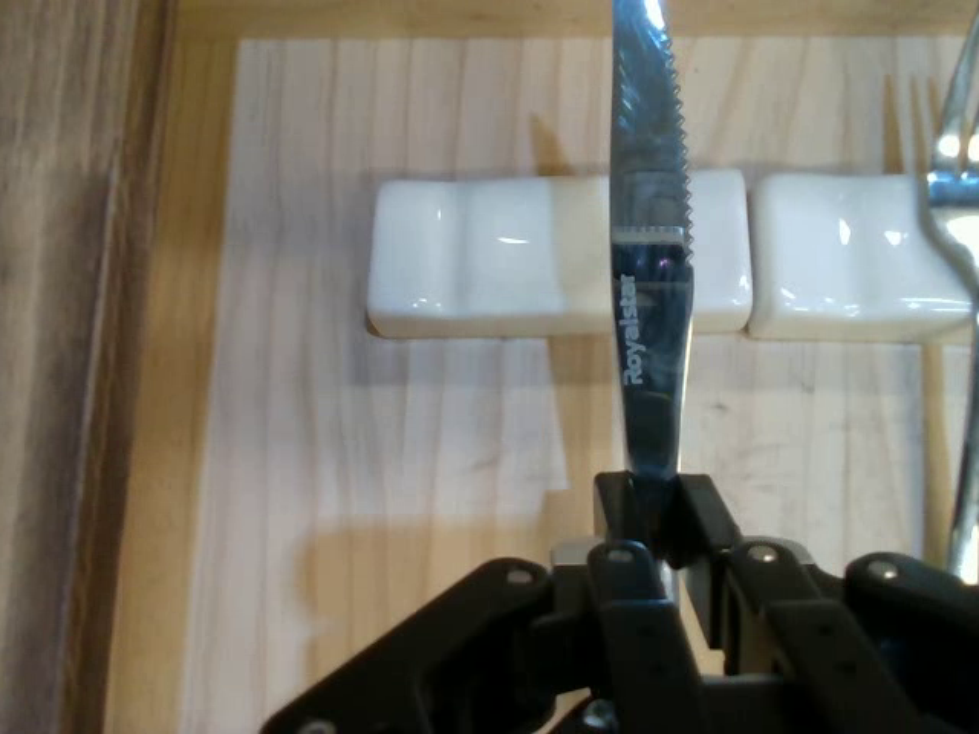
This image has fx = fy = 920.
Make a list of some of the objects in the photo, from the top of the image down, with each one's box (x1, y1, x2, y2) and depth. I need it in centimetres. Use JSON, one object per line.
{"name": "white ceramic cutlery rest", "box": [367, 170, 751, 338], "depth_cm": 25.6}
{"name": "white ceramic cutlery rest", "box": [750, 174, 970, 343], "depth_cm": 24.8}

